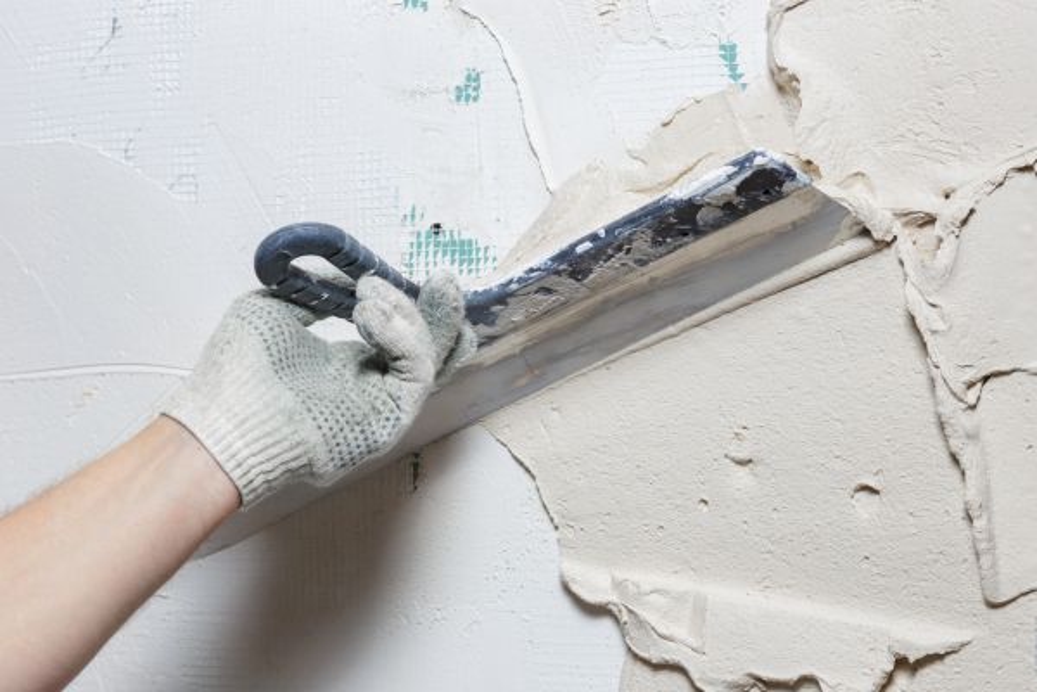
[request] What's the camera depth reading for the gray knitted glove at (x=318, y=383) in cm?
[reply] approx. 106.2 cm
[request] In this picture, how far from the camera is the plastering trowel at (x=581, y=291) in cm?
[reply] approx. 110.3 cm
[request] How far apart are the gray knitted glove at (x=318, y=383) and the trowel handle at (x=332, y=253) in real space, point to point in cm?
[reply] approx. 8.4 cm
